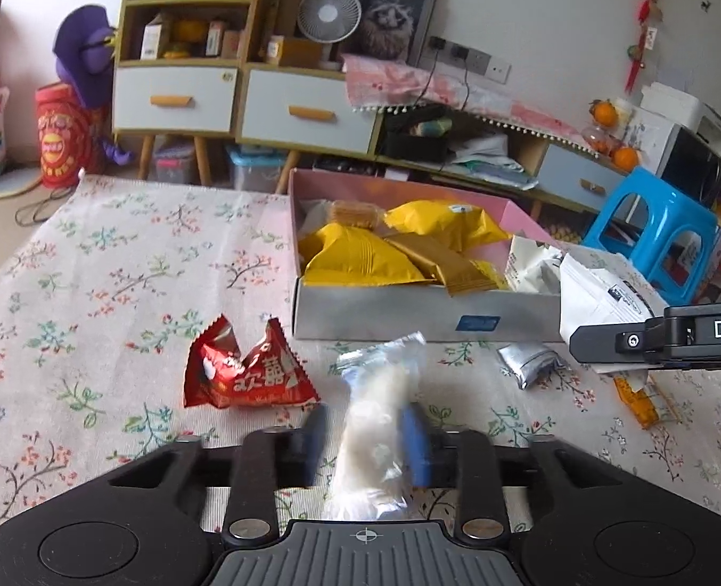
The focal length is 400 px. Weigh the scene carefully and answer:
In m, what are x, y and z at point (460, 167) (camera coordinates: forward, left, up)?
(1.134, -0.298, 0.382)

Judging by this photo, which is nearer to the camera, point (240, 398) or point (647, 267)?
point (240, 398)

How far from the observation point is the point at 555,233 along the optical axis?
1.384 meters

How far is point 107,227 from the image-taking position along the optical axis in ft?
1.030

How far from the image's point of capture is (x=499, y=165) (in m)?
1.148

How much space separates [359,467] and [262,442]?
0.059 metres

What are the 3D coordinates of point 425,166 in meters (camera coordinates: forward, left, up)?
(1.124, -0.188, 0.374)

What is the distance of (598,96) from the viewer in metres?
1.240

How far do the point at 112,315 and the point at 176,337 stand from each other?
53 millimetres

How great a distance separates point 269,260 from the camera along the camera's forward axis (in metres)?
0.319

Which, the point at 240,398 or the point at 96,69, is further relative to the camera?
the point at 96,69

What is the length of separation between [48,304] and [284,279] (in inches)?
7.26

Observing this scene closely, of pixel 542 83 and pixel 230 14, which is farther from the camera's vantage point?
pixel 542 83

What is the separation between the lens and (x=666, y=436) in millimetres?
231

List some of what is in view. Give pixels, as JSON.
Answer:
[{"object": "clear wafer pack", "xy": [375, 423]}]

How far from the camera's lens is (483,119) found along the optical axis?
1.068 metres

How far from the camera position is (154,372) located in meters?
0.202

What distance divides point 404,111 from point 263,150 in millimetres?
436
